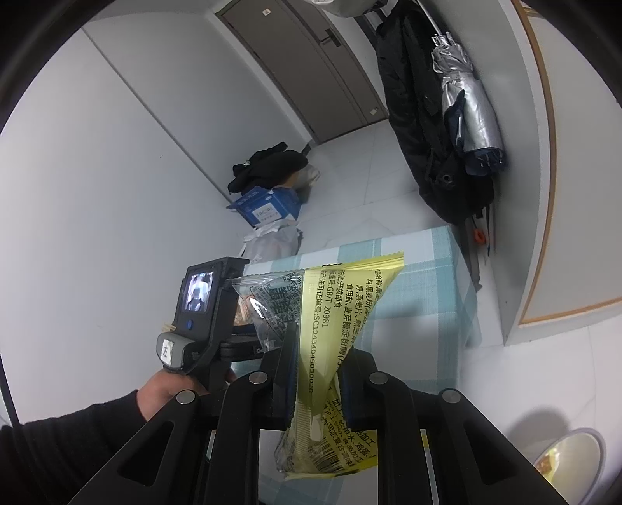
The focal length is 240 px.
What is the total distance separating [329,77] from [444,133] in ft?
6.85

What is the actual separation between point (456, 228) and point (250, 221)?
1.16 m

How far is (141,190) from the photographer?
86.3cm

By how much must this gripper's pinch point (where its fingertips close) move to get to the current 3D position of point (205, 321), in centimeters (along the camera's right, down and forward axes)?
(-10.0, 1.0, 6.3)

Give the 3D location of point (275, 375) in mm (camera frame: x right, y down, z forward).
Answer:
(-15, 39, 80)

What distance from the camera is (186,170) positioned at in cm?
109.0

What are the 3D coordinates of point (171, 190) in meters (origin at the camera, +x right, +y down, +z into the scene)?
(-0.742, -0.399, 1.009)

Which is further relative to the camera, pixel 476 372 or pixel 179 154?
pixel 179 154

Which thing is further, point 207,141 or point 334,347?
point 207,141

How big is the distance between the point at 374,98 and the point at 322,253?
2.15 meters

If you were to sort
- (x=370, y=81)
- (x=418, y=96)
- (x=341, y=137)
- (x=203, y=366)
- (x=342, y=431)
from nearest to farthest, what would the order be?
(x=342, y=431), (x=203, y=366), (x=418, y=96), (x=370, y=81), (x=341, y=137)

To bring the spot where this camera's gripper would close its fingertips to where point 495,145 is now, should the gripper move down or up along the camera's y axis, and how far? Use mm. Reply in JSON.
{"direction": "up", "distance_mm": 198}

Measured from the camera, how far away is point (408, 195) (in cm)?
101.4

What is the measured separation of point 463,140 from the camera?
0.24 metres

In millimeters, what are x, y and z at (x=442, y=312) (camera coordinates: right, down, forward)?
(128, 44, 216)

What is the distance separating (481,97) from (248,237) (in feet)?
4.30

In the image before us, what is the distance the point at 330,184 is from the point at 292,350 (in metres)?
1.54

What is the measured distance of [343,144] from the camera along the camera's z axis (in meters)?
1.93

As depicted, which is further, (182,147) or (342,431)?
(182,147)

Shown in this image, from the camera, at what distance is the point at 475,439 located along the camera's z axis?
1.73 inches

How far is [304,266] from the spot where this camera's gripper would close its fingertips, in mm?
259

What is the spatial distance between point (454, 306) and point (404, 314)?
5.5 cm

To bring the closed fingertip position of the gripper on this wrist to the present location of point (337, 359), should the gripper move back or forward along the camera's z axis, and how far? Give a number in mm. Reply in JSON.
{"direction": "back", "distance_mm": 38}

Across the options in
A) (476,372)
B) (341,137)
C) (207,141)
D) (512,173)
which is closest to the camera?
(512,173)

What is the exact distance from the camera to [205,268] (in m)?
0.23

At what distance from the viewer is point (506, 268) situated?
40.4 cm

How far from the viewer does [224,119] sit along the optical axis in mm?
1362
